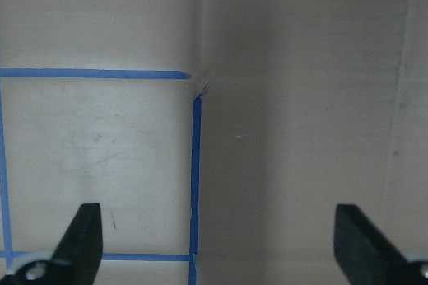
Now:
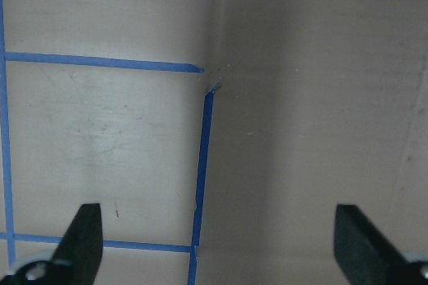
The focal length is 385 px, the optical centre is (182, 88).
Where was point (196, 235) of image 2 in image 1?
[194, 243]
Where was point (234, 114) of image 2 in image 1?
[223, 117]
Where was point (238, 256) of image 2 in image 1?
[236, 262]
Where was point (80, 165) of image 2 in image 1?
[75, 177]
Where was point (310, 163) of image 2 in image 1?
[300, 162]
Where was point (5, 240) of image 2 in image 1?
[3, 259]
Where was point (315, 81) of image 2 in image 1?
[298, 81]
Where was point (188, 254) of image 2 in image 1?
[187, 262]
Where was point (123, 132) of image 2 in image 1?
[116, 141]
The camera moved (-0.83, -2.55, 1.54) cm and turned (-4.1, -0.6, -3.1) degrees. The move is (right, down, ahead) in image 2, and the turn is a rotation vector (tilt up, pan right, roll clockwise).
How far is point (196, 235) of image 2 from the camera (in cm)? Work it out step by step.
Match in image 1: (194, 243)
Lens distortion: small
Corrected for the turn = (194, 243) rotated by (4.1, 0.6, 3.1) degrees = (190, 212)
Shift in y = 212 - 235 = -23 px
Pixels from centre = 212 - 88 = 124 px
Depth = (focal length * move down - pixels from centre * move ahead) / shift = (385 * (-2.55) - 124 * 1.54) / (-23) = (-981.75 - 190.96) / (-23) = -1172.71 / (-23) = 51.0 cm
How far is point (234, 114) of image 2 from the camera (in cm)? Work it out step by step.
Match in image 1: (223, 117)
Lens distortion: small
Corrected for the turn = (223, 117) rotated by (4.1, 0.6, 3.1) degrees = (226, 92)
Shift in y = 92 - 114 = -22 px
Pixels from centre = 92 - 88 = 4 px
Depth = (focal length * move down - pixels from centre * move ahead) / shift = (385 * (-2.55) - 4 * 1.54) / (-22) = (-981.75 - 6.16) / (-22) = -987.91 / (-22) = 44.9 cm
